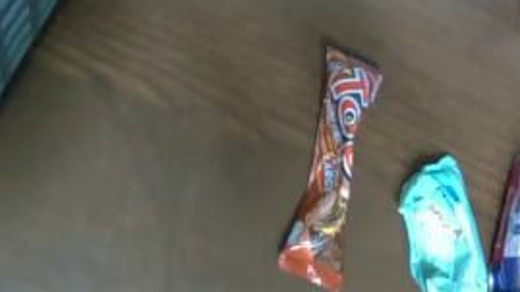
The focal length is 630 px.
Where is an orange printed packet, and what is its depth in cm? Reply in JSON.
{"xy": [310, 258], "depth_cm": 44.3}
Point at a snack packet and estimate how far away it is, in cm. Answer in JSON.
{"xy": [447, 254], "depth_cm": 46.2}
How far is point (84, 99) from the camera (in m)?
0.449
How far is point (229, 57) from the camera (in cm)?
49.0
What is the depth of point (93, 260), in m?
0.418
